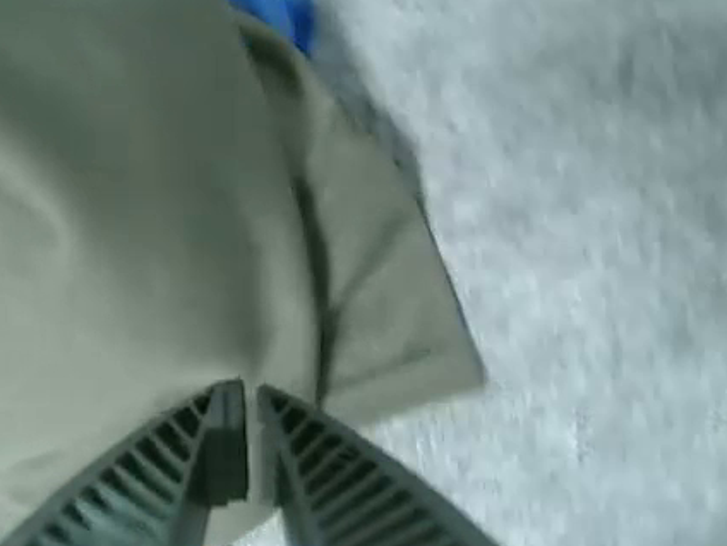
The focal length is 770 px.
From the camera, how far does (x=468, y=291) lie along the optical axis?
10.62 inches

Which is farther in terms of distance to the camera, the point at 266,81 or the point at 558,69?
the point at 558,69

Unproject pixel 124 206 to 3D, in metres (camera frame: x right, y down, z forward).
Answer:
(-0.055, -0.015, 0.173)

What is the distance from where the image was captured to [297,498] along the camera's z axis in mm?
100

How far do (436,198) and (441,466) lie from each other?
9.3cm

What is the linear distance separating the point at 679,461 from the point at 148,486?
208 millimetres

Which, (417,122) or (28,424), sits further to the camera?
(417,122)

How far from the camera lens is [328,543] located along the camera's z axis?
0.092m

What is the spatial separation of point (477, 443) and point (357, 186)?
99 mm

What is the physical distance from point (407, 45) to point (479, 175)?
0.168ft

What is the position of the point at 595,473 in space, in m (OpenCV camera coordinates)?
(0.076, 0.066, 0.266)

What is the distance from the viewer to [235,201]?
0.682ft

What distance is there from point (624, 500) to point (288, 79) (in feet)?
0.572

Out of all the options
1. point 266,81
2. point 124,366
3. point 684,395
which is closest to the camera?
point 124,366

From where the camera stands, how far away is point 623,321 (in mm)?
262

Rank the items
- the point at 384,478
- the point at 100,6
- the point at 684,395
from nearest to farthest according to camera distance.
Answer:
1. the point at 384,478
2. the point at 100,6
3. the point at 684,395

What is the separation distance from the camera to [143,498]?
97 mm

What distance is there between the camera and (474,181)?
10.52 inches

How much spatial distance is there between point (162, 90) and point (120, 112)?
1.3cm

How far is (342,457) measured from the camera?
0.109m

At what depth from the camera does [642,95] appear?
0.843 feet

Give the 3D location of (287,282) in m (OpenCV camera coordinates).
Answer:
(-0.023, 0.003, 0.236)

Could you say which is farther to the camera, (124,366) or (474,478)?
(474,478)
